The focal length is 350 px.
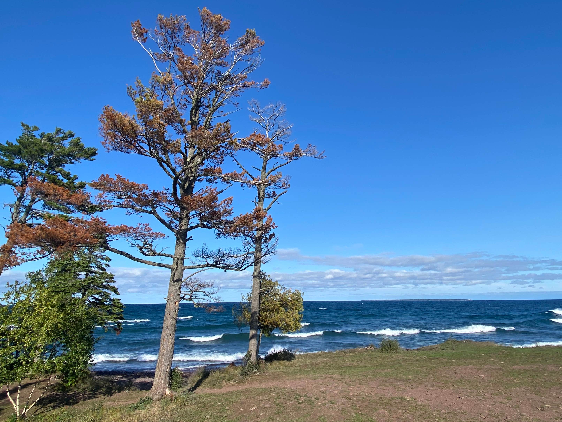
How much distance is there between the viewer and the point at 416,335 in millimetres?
41007

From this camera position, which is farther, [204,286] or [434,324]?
[434,324]

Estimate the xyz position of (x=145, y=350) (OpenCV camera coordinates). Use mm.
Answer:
(-13344, 13759, 35302)

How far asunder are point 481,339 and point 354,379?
2893 cm

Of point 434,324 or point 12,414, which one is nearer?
point 12,414

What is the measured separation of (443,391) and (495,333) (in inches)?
1456

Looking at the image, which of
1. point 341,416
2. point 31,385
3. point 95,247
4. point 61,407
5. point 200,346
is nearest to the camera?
point 341,416

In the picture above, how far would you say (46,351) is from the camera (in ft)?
40.7

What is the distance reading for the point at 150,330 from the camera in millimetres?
52079

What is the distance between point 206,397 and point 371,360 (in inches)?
398

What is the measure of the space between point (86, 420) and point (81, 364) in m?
2.82

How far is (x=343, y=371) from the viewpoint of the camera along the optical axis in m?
16.1

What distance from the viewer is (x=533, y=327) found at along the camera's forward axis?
4774cm

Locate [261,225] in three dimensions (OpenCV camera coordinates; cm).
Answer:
(-72, 55, 1361)

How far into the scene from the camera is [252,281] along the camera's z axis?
18.7 metres

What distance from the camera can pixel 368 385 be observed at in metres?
12.8

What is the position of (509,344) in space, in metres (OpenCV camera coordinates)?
(20.39, 11.90, 29.89)

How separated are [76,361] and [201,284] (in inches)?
198

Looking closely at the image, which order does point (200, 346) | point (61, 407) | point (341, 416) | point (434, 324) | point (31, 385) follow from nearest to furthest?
point (341, 416) → point (61, 407) → point (31, 385) → point (200, 346) → point (434, 324)

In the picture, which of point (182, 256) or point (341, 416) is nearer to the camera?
point (341, 416)

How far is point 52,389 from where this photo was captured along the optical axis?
1654cm

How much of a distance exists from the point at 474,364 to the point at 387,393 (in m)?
7.52

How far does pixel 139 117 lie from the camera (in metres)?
11.6
